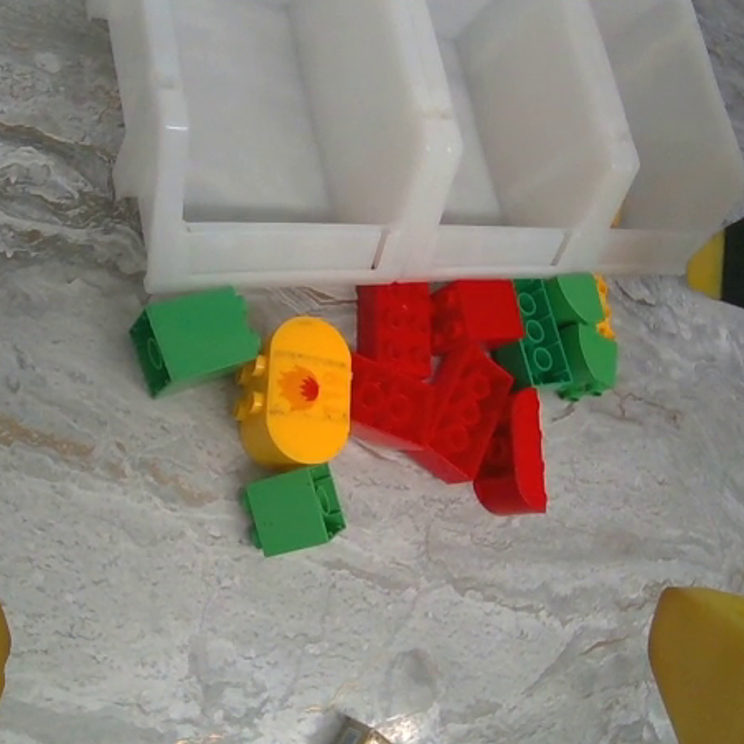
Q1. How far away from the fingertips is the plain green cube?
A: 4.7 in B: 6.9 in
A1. B

